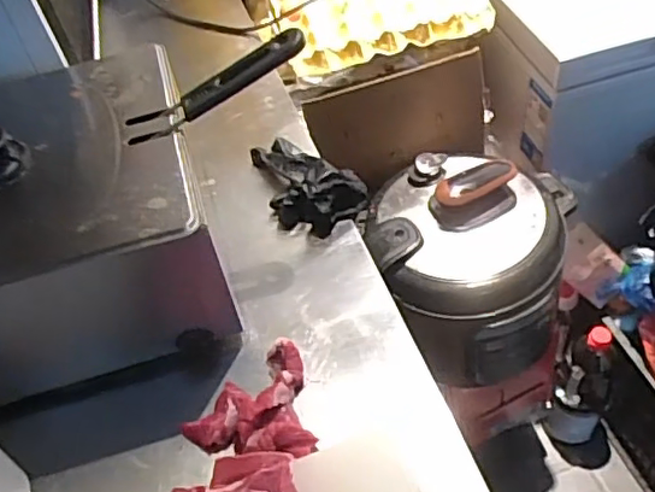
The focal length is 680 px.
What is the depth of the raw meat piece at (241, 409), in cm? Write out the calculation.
Edge pixels: (182, 434), (312, 434)
Physical span ≈ 11.1 cm
Apparent span = 312 − 182 = 130 px
Distance from the camera = focal length × physical span ÷ apparent span = 680 × 11.1 ÷ 130 = 58.1 cm
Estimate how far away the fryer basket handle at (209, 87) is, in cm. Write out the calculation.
Edge pixels: (127, 141), (305, 39)
Physical span ≈ 17.9 cm
Apparent span = √((305 − 127)² + (141 − 39)²) = 205 px
Distance from the camera = focal length × physical span ÷ apparent span = 680 × 17.9 ÷ 205 = 59.4 cm
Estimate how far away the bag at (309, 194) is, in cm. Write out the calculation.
Edge pixels: (250, 153), (367, 210)
Physical span ≈ 14.4 cm
Apparent span = √((367 − 250)² + (210 − 153)²) = 130 px
Distance from the camera = focal length × physical span ÷ apparent span = 680 × 14.4 ÷ 130 = 75.3 cm
